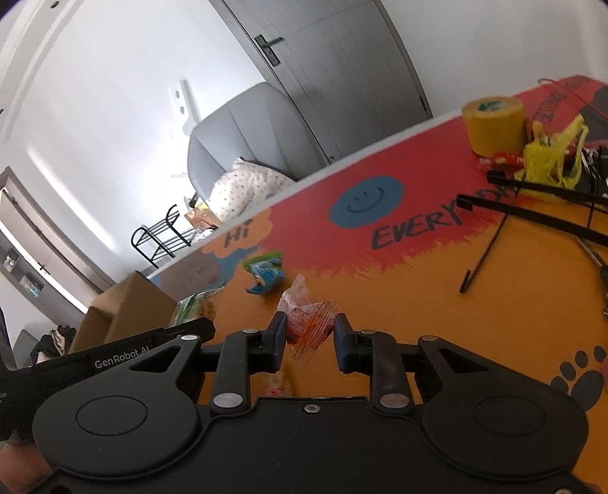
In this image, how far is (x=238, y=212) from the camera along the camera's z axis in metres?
0.93

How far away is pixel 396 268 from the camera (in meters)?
0.24

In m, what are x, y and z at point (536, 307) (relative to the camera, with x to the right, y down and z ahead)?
(0.155, 0.039, 0.148)

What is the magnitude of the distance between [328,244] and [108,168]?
2363 mm

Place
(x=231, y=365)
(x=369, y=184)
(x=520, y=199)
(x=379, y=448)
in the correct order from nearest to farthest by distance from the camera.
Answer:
(x=379, y=448) < (x=231, y=365) < (x=520, y=199) < (x=369, y=184)

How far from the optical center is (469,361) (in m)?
0.07

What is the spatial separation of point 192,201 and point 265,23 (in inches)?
51.07

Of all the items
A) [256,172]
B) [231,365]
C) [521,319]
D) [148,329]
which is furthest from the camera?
[256,172]

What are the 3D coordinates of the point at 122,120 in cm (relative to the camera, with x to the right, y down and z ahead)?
(-139.5, -96.0, 158.0)

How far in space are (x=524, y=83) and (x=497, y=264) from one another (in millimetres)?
780

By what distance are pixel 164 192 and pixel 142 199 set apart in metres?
0.25

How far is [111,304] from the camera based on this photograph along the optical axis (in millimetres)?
332

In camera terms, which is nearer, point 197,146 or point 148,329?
point 148,329

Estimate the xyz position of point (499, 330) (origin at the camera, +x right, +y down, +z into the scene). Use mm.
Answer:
(126, 54, 155)

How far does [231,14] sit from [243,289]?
175.6 cm

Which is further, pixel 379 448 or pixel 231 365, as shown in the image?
pixel 231 365

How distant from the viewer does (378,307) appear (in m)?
0.22

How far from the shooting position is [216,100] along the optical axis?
158.7 centimetres

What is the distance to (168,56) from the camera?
1.34m

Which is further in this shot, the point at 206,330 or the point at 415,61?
the point at 415,61

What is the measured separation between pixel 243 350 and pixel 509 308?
17.8 cm

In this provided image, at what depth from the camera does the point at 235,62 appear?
4.718ft

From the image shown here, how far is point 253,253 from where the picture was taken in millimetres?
382
